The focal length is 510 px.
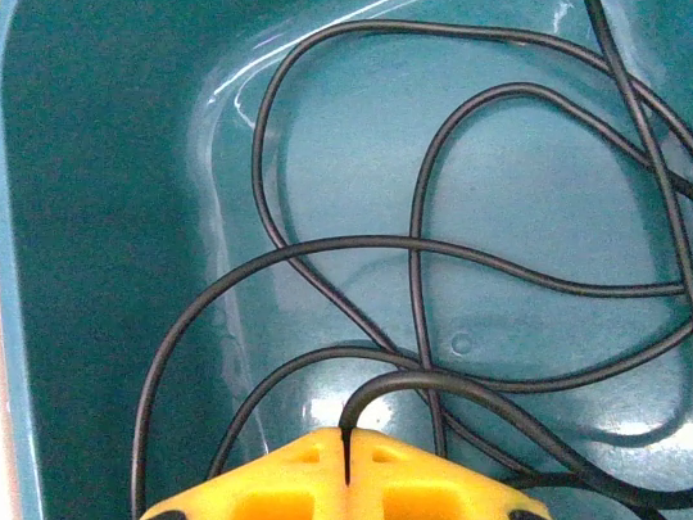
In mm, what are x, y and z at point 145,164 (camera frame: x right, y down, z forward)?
(-61, -29, 153)

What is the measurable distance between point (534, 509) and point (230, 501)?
0.04 meters

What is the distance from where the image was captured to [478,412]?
13.2 centimetres

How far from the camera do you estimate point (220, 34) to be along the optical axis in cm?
15.4

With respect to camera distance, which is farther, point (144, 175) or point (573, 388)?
point (144, 175)

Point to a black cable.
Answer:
[352, 243]

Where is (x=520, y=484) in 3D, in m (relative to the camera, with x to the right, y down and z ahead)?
(0.043, 0.056, 0.125)

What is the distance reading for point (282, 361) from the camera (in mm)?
148

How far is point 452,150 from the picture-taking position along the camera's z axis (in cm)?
14.5

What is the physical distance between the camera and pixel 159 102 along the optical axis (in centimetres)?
15.5

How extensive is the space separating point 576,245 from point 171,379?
0.11 m

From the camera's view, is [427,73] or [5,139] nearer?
[5,139]

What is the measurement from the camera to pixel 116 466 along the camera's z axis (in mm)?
115

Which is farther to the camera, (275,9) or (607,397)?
(275,9)

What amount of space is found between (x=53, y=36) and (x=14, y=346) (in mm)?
75

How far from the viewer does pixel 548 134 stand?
138 millimetres

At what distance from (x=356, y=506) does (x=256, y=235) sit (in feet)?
0.34

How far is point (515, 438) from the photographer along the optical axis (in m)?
0.13
